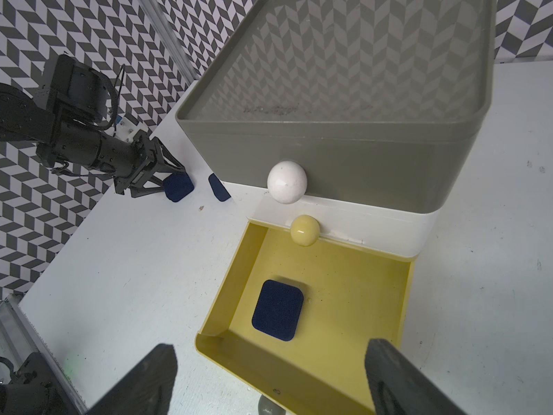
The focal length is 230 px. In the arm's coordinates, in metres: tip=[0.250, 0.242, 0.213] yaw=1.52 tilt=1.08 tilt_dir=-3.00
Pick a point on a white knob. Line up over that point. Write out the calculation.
White knob: pixel (288, 180)
Going straight down, the gripper lands at: (316, 371)
Error right in the picture ≈ 0.016 m (as if seen from straight overhead; perspective puts the point's pixel left of the landing spot)
Error up in the picture ≈ 0.097 m
Picture right, in the arm's axes = (cos(yaw), sin(yaw)) = (cos(1.52), sin(1.52)) = (0.051, 0.999)
Picture up, in the arm's axes = (-sin(yaw), cos(yaw)) = (-0.999, 0.051)
Move = error right × picture right + error up × picture up = 0.016 × (0.051, 0.999) + 0.097 × (-0.999, 0.051) = (-0.096, 0.021) m
Goal = tip + move = (0.250, 0.242) + (-0.096, 0.021) = (0.154, 0.263) m
Distance to move = √((-0.096)² + 0.021²) = 0.098 m
Lined up already (within 0.02 m)? 0.098 ≥ 0.02, so no
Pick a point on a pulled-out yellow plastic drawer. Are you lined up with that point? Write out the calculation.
Pulled-out yellow plastic drawer: pixel (309, 372)
Going straight down, the gripper lands at: (316, 371)
Error right in the picture ≈ -0.009 m
Error up in the picture ≈ 0.000 m
Picture right, in the arm's axes = (cos(yaw), sin(yaw)) = (cos(1.52), sin(1.52)) = (0.051, 0.999)
Picture up, in the arm's axes = (-sin(yaw), cos(yaw)) = (-0.999, 0.051)
Move = error right × picture right + error up × picture up = -0.009 × (0.051, 0.999) + 0.000 × (-0.999, 0.051) = (0.000, -0.009) m
Goal = tip + move = (0.250, 0.242) + (0.000, -0.009) = (0.250, 0.233) m
Distance to move = √(0.000² + (-0.009)²) = 0.009 m
Lined up (within 0.02 m)? 0.009 < 0.02, so yes
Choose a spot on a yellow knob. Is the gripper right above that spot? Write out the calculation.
Yellow knob: pixel (304, 231)
Going straight down, the gripper lands at: (316, 371)
Error right in the picture ≈ 0.016 m (as if seen from straight overhead; perspective puts the point's pixel left of the landing spot)
Error up in the picture ≈ 0.098 m
Picture right, in the arm's axes = (cos(yaw), sin(yaw)) = (cos(1.52), sin(1.52)) = (0.051, 0.999)
Picture up, in the arm's axes = (-sin(yaw), cos(yaw)) = (-0.999, 0.051)
Move = error right × picture right + error up × picture up = 0.016 × (0.051, 0.999) + 0.098 × (-0.999, 0.051) = (-0.097, 0.021) m
Goal = tip + move = (0.250, 0.242) + (-0.097, 0.021) = (0.153, 0.263) m
Distance to move = √((-0.097)² + 0.021²) = 0.099 m
Lined up (within 0.02 m)? 0.099 ≥ 0.02, so no
